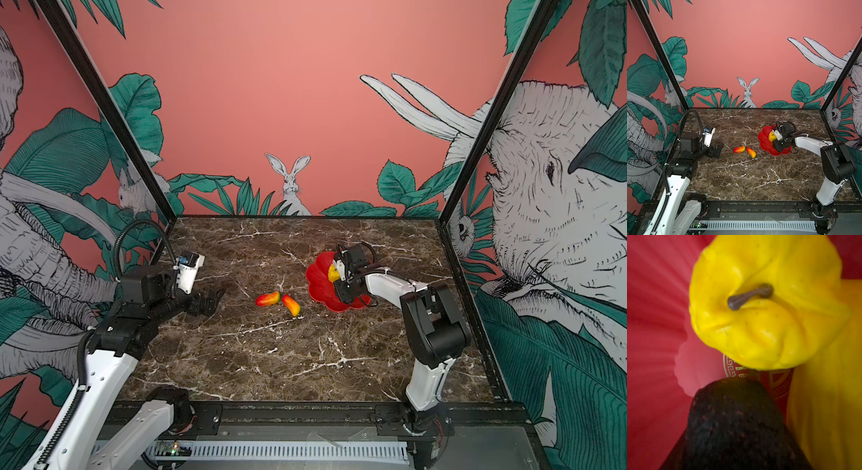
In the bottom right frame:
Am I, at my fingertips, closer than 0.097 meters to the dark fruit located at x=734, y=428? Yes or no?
yes

